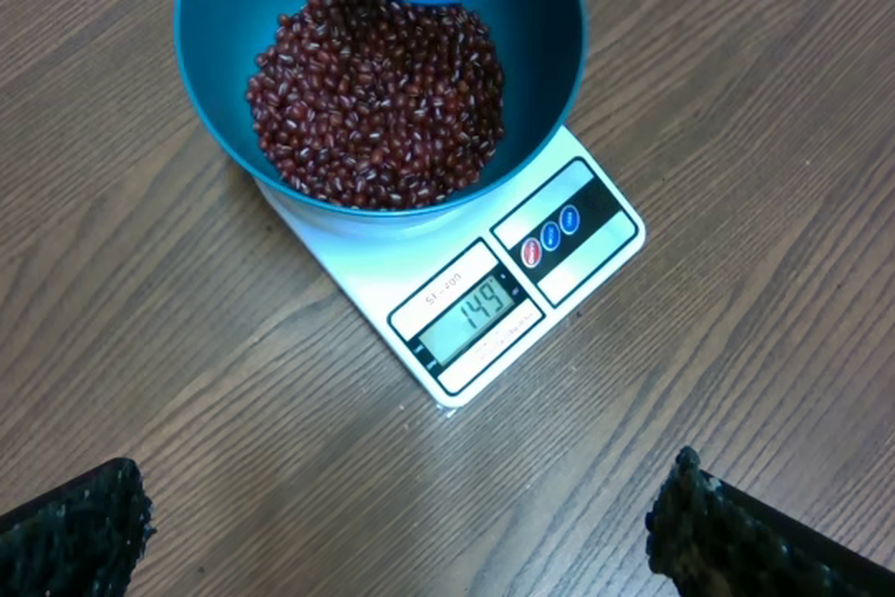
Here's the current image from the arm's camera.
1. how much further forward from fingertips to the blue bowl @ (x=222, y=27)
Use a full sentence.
The remaining forward travel before the fingers are even with the blue bowl @ (x=222, y=27) is 19.9 cm.
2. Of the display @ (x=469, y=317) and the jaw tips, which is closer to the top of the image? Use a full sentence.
The display @ (x=469, y=317) is nearer the top of the image than the jaw tips.
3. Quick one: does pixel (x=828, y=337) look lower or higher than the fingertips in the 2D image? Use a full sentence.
In the 2D image, pixel (x=828, y=337) appears higher than the fingertips.
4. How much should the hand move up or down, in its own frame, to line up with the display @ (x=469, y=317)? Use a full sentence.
For the arm to point straight at the display @ (x=469, y=317), its up/down shift in the tool frame is 6.1 cm down.
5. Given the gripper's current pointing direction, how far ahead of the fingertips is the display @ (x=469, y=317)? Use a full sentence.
Only counting the approach direction, the display @ (x=469, y=317) is forward of the fingertip plane by 18.1 cm.
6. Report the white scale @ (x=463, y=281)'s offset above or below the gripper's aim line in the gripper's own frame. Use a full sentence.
For the arm to point straight at the white scale @ (x=463, y=281), its up/down shift in the gripper frame is 4.4 cm down.
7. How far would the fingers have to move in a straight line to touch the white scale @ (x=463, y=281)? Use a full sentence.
The white scale @ (x=463, y=281) lies roughly 19.7 cm from the fingertips.
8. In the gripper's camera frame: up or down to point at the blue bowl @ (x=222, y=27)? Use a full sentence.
Aiming the end effector at the blue bowl @ (x=222, y=27) requires, in the camera image, a move up.
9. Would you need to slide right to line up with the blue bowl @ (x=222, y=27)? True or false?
false
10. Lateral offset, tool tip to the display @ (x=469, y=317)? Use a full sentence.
In the left-right direction, the display @ (x=469, y=317) is displaced from the claw by 3.1 cm to the right.
